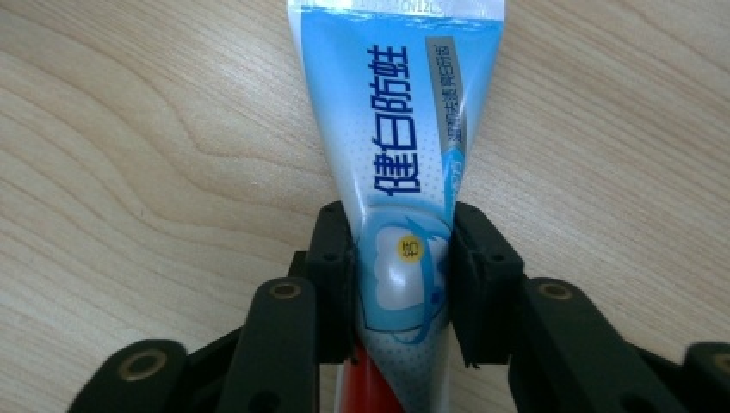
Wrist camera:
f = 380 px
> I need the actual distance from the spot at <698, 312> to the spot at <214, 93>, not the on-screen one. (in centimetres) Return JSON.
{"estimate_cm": 16.8}
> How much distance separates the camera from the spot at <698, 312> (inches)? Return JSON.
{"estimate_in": 4.6}
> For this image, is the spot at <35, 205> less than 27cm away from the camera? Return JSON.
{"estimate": true}
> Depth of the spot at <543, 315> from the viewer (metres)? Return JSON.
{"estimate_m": 0.062}
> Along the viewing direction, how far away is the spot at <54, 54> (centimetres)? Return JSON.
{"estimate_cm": 11.9}
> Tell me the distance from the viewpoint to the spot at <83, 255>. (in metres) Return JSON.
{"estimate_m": 0.118}
